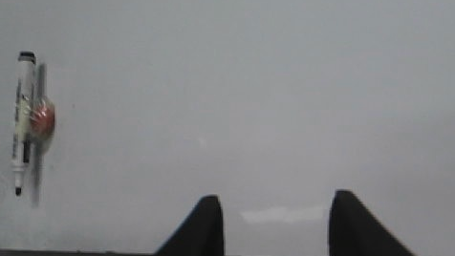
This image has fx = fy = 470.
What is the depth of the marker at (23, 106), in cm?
45.7
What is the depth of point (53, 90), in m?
0.450
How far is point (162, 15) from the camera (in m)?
0.379
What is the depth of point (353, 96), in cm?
28.3
